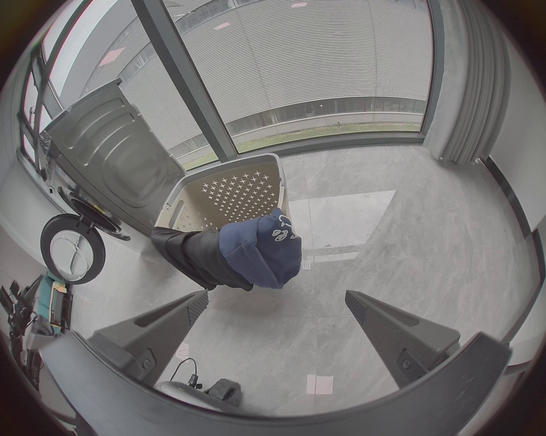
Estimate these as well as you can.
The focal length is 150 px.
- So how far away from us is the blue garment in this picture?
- 264 mm
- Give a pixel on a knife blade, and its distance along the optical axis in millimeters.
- not in view
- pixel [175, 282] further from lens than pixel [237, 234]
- yes
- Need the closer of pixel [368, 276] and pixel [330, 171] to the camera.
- pixel [368, 276]
